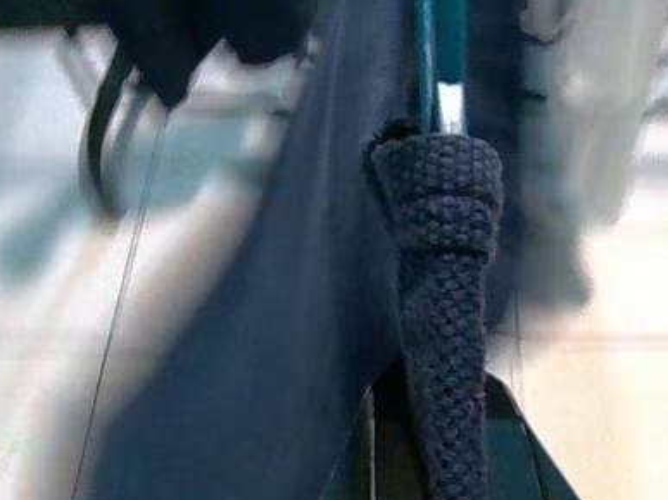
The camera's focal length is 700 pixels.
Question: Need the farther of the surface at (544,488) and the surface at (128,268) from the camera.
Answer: the surface at (128,268)

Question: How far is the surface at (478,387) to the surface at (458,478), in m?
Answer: 0.010 m

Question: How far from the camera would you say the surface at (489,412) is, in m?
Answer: 0.078 m

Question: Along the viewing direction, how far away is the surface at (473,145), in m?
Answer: 0.080 m

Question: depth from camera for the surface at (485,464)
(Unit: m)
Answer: 0.070 m

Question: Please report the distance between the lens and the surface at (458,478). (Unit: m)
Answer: 0.068 m

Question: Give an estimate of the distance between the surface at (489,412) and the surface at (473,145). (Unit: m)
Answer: 0.031 m

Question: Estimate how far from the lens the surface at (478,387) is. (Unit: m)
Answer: 0.072 m

